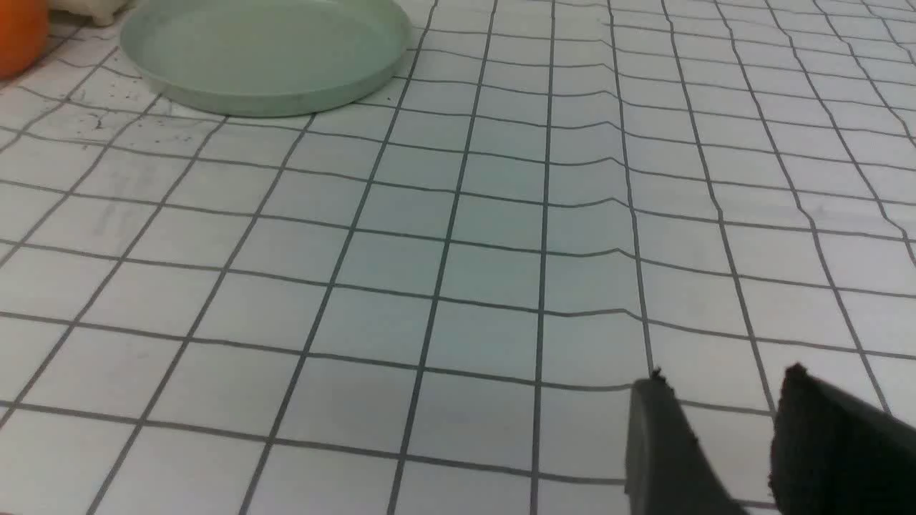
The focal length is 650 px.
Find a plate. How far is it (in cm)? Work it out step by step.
Location: (246, 58)
Edges: (127, 58), (399, 58)
Size in pixels = 399 - 127 = 272 px
Real size: about 16.9 cm
Depth = focal length * real size / size in pixels = 650 * 16.9 / 272 = 40.4 cm
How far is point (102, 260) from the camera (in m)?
0.29
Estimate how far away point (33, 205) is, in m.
0.32
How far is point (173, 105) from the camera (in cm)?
39.3
